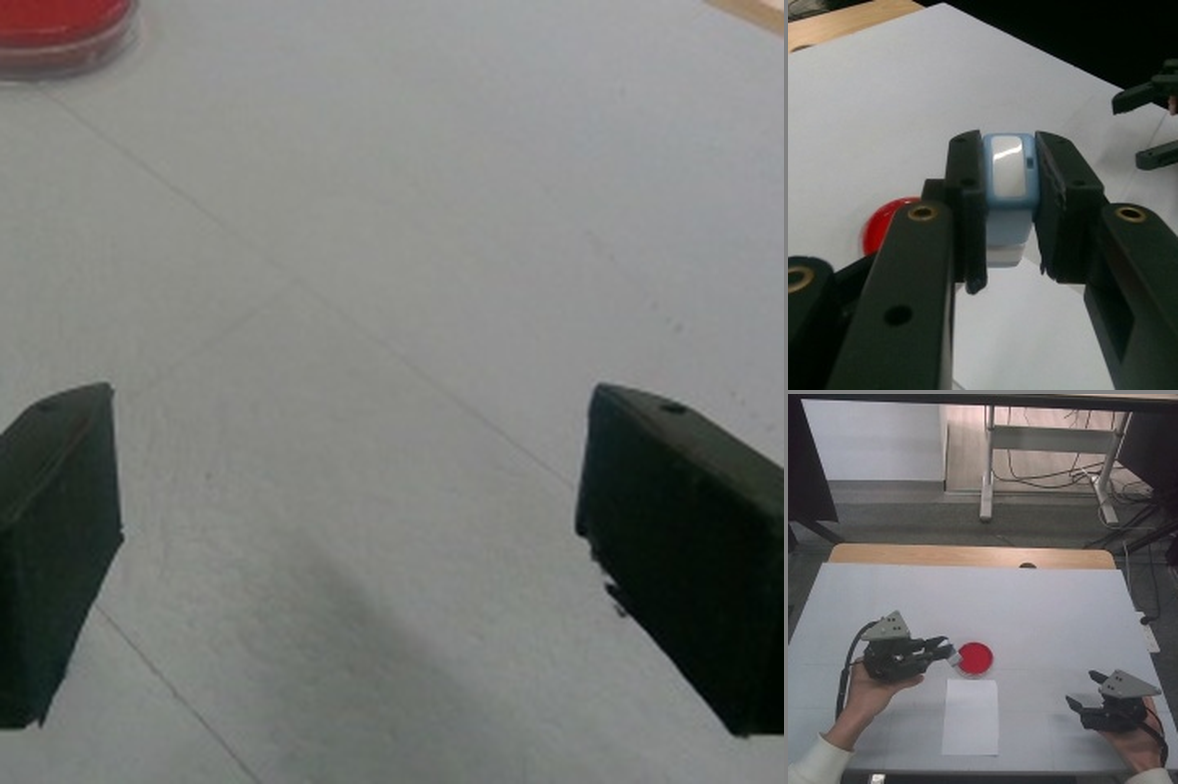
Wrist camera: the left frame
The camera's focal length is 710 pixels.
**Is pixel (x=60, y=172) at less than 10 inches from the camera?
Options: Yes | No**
Yes

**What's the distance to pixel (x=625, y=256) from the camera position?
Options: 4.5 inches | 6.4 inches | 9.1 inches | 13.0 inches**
9.1 inches

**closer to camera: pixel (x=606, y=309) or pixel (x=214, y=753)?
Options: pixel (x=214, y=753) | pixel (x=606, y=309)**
pixel (x=214, y=753)

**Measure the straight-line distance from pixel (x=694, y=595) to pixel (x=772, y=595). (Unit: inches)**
0.4 inches

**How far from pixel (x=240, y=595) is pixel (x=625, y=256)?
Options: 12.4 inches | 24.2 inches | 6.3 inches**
6.3 inches

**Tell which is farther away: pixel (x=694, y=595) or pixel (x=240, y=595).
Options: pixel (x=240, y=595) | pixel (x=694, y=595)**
pixel (x=240, y=595)

